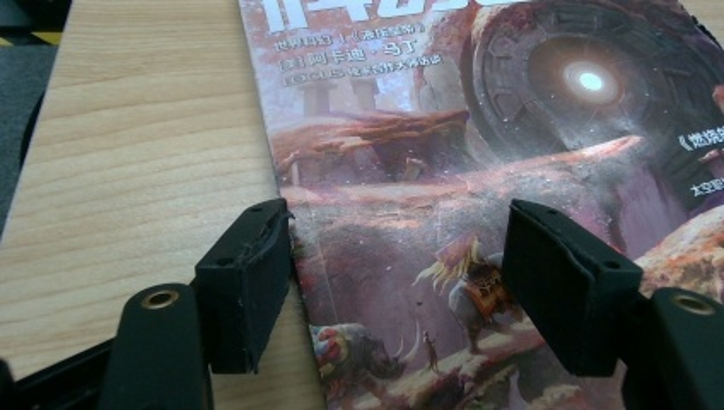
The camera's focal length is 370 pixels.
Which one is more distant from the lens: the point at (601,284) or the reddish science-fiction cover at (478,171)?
the reddish science-fiction cover at (478,171)

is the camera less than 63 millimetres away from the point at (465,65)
no

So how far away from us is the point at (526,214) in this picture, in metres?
0.087 metres

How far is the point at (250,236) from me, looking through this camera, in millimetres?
76 millimetres

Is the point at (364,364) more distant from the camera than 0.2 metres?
no

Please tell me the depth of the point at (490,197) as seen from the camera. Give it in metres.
0.108 metres

